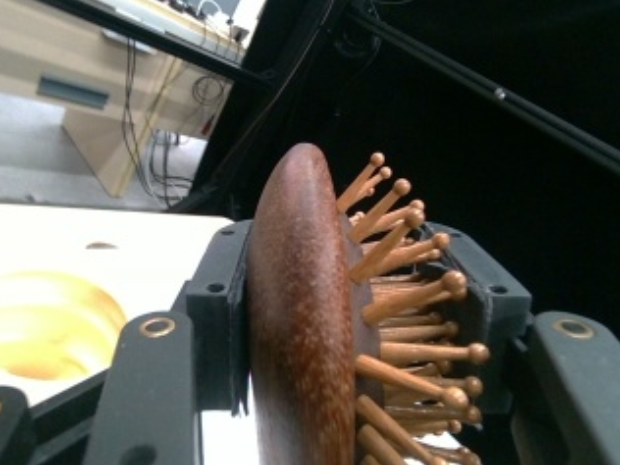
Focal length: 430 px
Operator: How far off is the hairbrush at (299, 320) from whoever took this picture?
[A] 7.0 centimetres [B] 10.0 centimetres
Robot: A
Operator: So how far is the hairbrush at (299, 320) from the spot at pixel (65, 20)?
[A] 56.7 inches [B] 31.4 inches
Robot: A
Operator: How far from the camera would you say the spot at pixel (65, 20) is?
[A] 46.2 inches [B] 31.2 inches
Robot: A
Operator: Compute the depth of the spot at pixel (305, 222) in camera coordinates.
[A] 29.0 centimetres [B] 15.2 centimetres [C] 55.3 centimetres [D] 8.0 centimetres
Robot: D
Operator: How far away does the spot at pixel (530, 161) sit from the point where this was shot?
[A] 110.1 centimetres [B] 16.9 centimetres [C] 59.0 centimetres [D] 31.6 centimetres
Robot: A
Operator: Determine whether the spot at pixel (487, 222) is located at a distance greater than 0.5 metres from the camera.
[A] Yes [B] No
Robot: A
